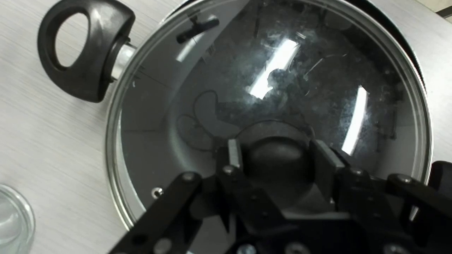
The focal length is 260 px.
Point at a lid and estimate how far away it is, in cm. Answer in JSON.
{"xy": [253, 70], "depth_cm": 20.0}
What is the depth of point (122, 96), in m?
0.205
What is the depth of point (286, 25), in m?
0.196
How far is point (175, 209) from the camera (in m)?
0.098
